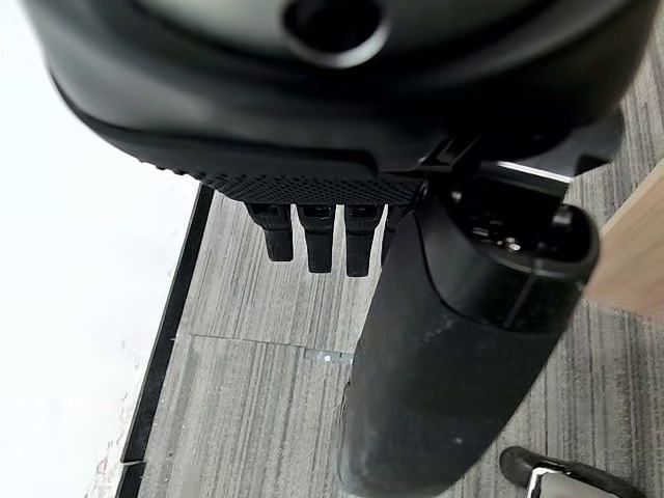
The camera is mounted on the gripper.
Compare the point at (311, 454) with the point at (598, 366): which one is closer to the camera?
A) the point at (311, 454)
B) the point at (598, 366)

B)

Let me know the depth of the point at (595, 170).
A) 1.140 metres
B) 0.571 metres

B)

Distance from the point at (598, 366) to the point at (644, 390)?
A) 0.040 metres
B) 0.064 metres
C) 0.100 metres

B)

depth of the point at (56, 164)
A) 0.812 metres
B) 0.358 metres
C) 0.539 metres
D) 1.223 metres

C)

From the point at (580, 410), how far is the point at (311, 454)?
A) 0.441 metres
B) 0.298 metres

A)

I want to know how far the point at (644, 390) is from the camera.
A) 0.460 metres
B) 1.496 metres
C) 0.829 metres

A)

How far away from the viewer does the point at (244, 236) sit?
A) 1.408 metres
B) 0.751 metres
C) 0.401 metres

B)

